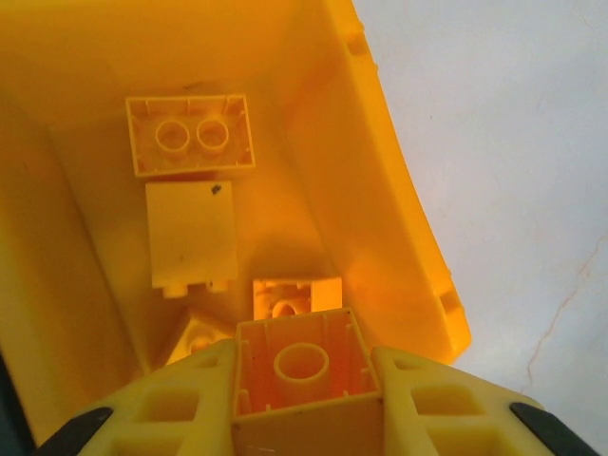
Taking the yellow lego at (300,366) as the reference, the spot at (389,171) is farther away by 1.4 in.
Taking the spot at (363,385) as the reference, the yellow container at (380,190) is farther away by 2.0 in.
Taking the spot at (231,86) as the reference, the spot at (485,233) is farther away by 1.9 in.
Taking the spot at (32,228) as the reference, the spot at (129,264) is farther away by 2.4 in.
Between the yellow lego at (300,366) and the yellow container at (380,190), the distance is 2.6 in.
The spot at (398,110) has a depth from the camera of 8.3 in.
